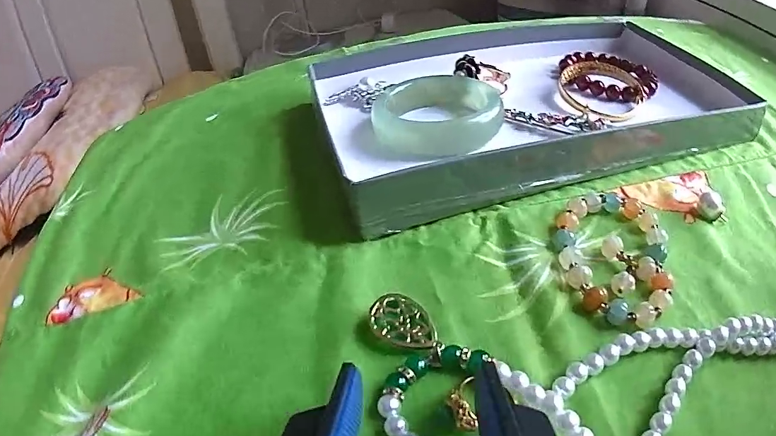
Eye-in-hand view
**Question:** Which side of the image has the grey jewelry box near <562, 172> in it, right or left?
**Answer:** right

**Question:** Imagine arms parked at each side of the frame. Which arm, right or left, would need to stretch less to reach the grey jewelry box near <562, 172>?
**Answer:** right

